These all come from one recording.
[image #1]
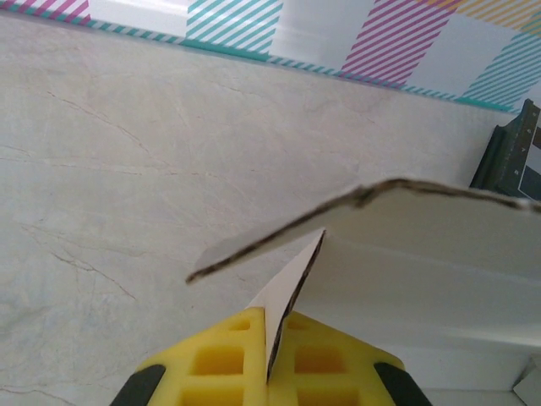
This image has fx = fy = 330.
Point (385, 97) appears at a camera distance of 359 mm.
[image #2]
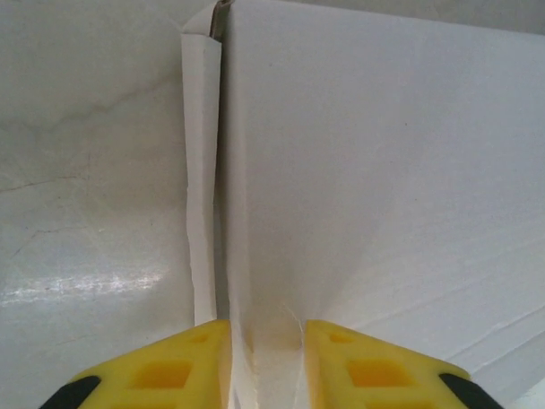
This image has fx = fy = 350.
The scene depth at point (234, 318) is 96 mm.
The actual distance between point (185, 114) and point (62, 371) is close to 98 mm.
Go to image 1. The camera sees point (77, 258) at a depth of 182 mm.
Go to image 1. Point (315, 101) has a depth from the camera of 320 mm.
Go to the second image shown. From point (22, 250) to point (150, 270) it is 38 mm.
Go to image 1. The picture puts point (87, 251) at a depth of 185 mm.
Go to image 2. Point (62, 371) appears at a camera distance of 119 mm.
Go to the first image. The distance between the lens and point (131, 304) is 177 mm.
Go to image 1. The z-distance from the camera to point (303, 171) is 265 mm.
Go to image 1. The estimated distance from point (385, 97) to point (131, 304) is 320 mm.
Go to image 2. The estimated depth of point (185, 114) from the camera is 105 mm.
